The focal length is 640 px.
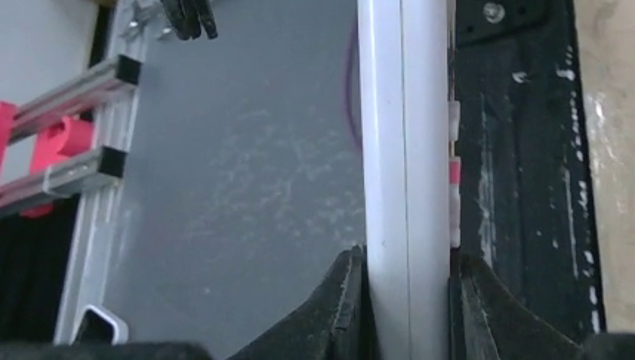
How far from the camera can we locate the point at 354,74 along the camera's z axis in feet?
1.680

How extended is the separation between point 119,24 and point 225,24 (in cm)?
21.7

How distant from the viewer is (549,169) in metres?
0.363

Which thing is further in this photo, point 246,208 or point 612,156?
point 246,208

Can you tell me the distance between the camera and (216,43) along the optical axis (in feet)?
2.158

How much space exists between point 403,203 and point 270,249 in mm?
412

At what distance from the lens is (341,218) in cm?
47.5

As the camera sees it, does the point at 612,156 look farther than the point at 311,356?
Yes

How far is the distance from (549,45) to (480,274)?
0.311 meters

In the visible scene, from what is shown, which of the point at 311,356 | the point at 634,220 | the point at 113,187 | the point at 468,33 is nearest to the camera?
the point at 311,356

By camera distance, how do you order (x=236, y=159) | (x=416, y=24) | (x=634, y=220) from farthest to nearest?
(x=236, y=159)
(x=634, y=220)
(x=416, y=24)

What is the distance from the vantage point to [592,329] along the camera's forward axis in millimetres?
327

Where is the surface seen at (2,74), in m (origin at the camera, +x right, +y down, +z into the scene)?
(-1.088, -0.375, 2.420)

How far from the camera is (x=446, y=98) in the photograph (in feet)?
0.386

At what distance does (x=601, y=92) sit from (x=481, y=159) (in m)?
0.084

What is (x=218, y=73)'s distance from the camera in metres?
0.644

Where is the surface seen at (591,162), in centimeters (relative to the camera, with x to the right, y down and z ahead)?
(15.6, -0.9, 34.8)

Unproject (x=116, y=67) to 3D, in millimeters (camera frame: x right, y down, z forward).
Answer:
(-219, -126, 747)

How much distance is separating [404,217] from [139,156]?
629mm

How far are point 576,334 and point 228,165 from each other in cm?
35.2

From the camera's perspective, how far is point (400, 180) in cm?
12.0

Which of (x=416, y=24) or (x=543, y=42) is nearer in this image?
(x=416, y=24)

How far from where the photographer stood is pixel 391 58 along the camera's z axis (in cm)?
11.5
